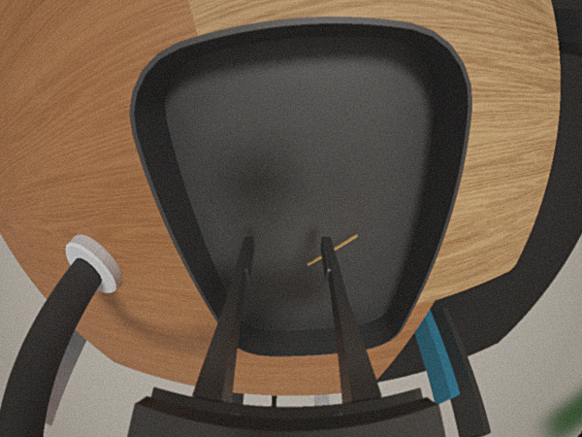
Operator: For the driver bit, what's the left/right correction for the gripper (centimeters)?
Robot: right 4.3
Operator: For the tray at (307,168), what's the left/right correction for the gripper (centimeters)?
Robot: right 1.3
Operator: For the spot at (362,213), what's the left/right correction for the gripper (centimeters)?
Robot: right 5.9
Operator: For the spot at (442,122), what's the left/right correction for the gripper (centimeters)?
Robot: right 10.4
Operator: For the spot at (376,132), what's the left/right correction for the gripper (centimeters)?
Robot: right 6.0
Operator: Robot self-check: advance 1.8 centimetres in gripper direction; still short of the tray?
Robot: yes
